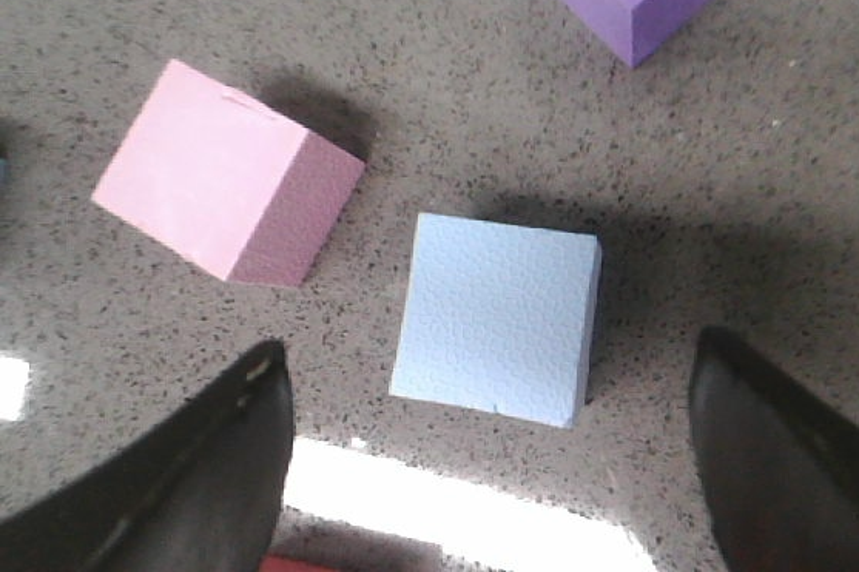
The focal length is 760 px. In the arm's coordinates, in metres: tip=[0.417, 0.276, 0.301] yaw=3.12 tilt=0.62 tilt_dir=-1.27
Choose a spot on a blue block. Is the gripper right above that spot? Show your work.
Blue block: at (501, 295)
Going straight down, the gripper lands at: (616, 371)
Gap right in the image: about -0.028 m
Gap up in the image: about 0.024 m
Image right, in the arm's axes = (cos(yaw), sin(yaw)) = (cos(3.12), sin(3.12)) = (-1.000, 0.022)
Image up, in the arm's axes = (-sin(yaw), cos(yaw)) = (-0.022, -1.000)
Move = gap right * image right + gap up * image up = -0.028 * (-1.000, 0.022) + 0.024 * (-0.022, -1.000) = (0.027, -0.025) m
New position = tip + move = (0.417, 0.276) + (0.027, -0.025) = (0.444, 0.251) m
Length of the move = sqrt(0.027^2 + (-0.025)^2) = 0.037 m
Lined up (within 0.02 m)? 0.037 >= 0.02, so no
